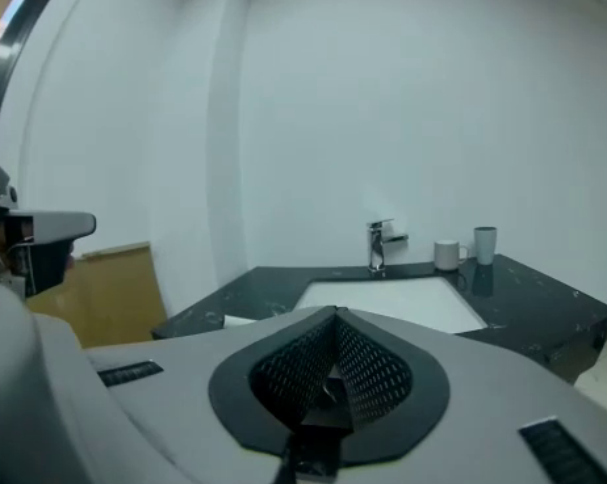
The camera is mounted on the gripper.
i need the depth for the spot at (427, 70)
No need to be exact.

57 centimetres

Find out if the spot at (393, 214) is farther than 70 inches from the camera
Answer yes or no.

No

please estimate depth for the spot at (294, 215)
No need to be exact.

87 centimetres

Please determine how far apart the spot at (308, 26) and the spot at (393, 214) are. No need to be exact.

106 centimetres

